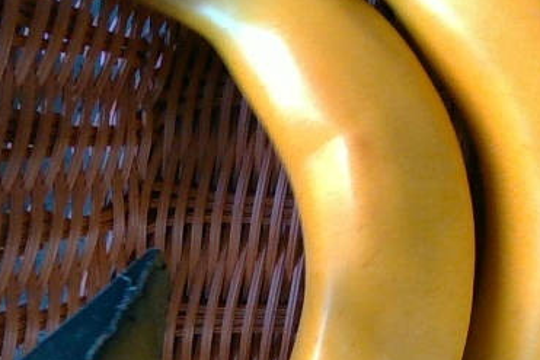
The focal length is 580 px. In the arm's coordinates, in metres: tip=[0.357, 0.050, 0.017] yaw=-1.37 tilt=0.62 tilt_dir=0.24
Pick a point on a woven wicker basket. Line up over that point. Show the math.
Woven wicker basket: at (56, 133)
Where the gripper would land: (358, 263)
Offset right in the picture: about -0.072 m
Offset up in the picture: about 0.027 m
Picture right, in the arm's axes = (cos(yaw), sin(yaw)) = (cos(-1.37), sin(-1.37)) = (0.199, -0.980)
Picture up, in the arm's axes = (-sin(yaw), cos(yaw)) = (0.980, 0.199)
Move = offset right * picture right + offset up * picture up = -0.072 * (0.199, -0.980) + 0.027 * (0.980, 0.199) = (0.012, 0.076) m
New position = tip + move = (0.357, 0.050) + (0.012, 0.076) = (0.369, 0.126) m
Distance to move = sqrt(0.012^2 + 0.076^2) = 0.077 m
Lined up to begin with (within 0.02 m)? 0.077 >= 0.02, so no
